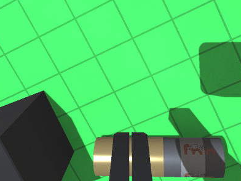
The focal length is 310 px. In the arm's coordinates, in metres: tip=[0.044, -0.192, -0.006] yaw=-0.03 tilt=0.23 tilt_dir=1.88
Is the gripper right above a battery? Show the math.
Battery: at (170, 157)
Spot straight below the gripper: (139, 74)
Gap right in the image ~ 0.017 m
Gap up in the image ~ -0.040 m
Image right, in the arm's axes = (cos(yaw), sin(yaw)) = (cos(-0.03), sin(-0.03)) = (1.000, -0.030)
Image up, in the arm's axes = (-sin(yaw), cos(yaw)) = (0.030, 1.000)
Move = gap right * image right + gap up * image up = 0.017 * (1.000, -0.030) + (-0.040) * (0.030, 1.000) = (0.016, -0.041) m
Goal = tip + move = (0.044, -0.192) + (0.016, -0.041) = (0.060, -0.233) m
Length of the move = sqrt(0.016**2 + (-0.041)**2) = 0.044 m
Lined up (within 0.02 m)? 0.044 >= 0.02, so no
